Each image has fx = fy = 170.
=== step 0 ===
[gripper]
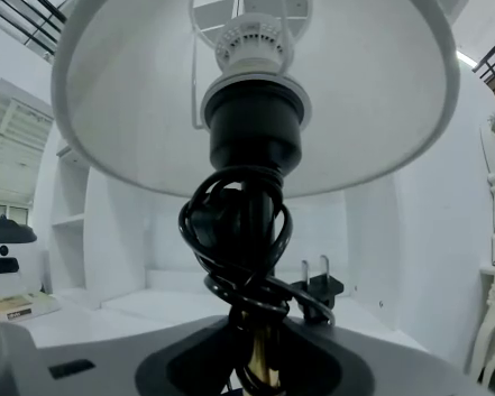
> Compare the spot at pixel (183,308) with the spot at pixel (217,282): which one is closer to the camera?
the spot at pixel (217,282)
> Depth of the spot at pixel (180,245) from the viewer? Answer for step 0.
approximately 55.9 centimetres
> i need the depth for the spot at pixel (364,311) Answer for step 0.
approximately 28.8 centimetres
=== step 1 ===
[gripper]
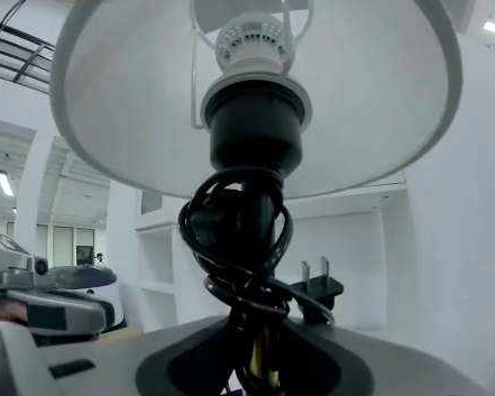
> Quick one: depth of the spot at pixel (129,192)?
approximately 137.2 centimetres
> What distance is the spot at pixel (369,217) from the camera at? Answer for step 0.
approximately 33.9 centimetres
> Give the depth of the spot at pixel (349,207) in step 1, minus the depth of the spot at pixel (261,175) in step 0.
37.3 centimetres
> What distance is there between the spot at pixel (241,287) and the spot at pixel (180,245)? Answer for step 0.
approximately 55.0 centimetres
